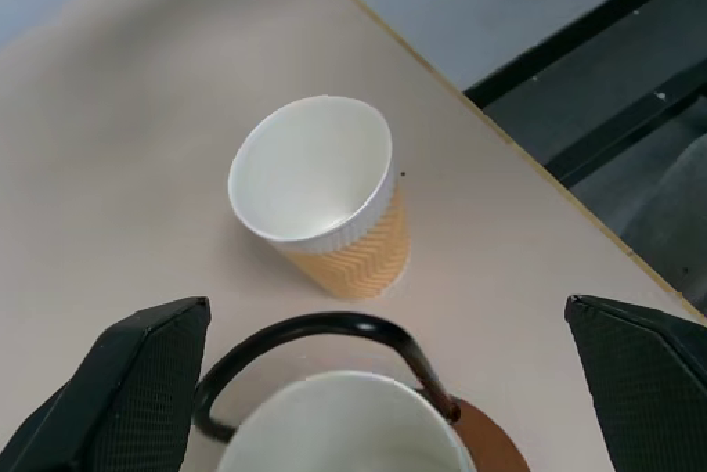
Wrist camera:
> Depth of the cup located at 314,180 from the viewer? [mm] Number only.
252
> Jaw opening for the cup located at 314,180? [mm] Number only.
68
